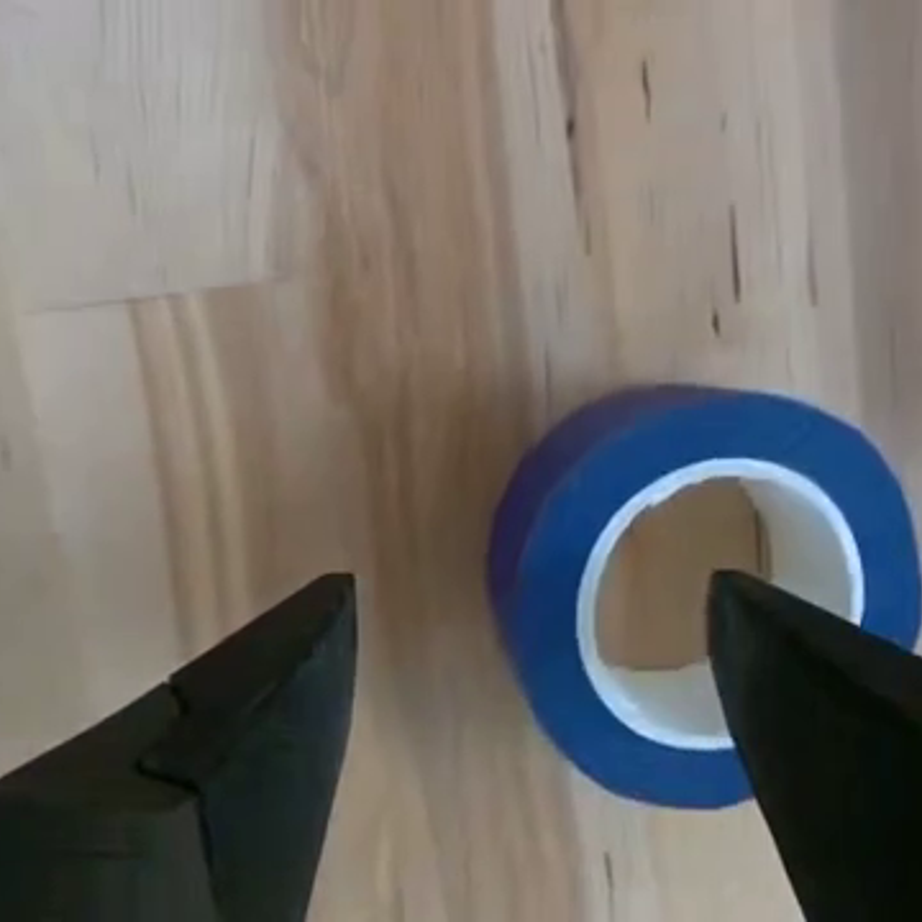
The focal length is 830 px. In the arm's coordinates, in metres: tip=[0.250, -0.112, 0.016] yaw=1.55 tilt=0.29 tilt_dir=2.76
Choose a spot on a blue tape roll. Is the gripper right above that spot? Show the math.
Blue tape roll: pixel (669, 436)
Going straight down, the gripper lands at: (543, 597)
Gap right in the picture ≈ 0.017 m
Gap up in the picture ≈ 0.021 m
Picture right, in the arm's axes = (cos(yaw), sin(yaw)) = (cos(1.55), sin(1.55)) = (0.021, 1.000)
Picture up, in the arm's axes = (-sin(yaw), cos(yaw)) = (-1.000, 0.021)
Move = gap right × picture right + gap up × picture up = 0.017 × (0.021, 1.000) + 0.021 × (-1.000, 0.021) = (-0.021, 0.017) m
Goal = tip + move = (0.250, -0.112) + (-0.021, 0.017) = (0.229, -0.095) m
Length of the move = √((-0.021)² + 0.017²) = 0.027 m
Lined up (within 0.02 m)? 0.027 ≥ 0.02, so no
